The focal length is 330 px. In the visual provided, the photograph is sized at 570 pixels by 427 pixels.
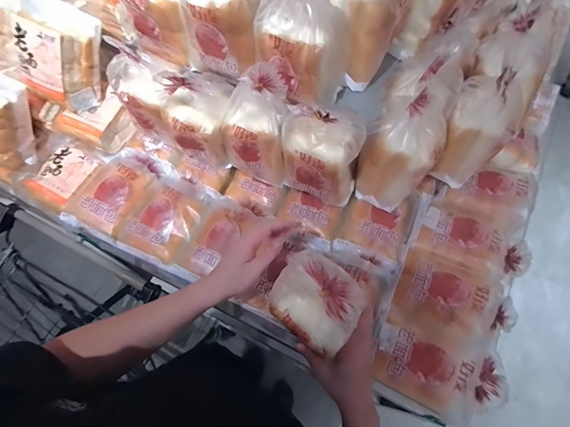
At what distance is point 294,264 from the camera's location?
17.61 inches

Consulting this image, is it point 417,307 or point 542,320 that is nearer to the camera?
point 417,307

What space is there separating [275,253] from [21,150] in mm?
699

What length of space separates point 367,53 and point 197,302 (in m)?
0.541

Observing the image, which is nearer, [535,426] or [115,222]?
[115,222]

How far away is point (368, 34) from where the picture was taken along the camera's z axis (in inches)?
23.86

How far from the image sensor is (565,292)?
1421 millimetres

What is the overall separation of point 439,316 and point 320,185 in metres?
0.326

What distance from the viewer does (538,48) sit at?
651mm

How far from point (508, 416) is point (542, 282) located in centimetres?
59.6

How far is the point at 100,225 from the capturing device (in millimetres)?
706

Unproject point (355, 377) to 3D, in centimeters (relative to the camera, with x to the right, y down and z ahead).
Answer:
(10.5, 24.6, 49.9)

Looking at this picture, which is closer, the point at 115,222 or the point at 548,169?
the point at 115,222

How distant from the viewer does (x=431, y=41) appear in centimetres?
68.5

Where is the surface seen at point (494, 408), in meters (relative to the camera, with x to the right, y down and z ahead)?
(0.847, 0.789, 1.342)

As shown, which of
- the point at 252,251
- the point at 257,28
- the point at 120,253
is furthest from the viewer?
the point at 120,253

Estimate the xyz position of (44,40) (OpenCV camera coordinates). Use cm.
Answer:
(-46.5, -33.4, 64.1)

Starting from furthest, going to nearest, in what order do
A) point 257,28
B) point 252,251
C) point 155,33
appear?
point 155,33, point 257,28, point 252,251

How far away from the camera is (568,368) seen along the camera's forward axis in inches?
52.11

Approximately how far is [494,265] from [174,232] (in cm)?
65.7

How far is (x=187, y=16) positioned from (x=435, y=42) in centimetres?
49.2

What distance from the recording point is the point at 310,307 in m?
0.456

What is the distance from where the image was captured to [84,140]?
763 millimetres
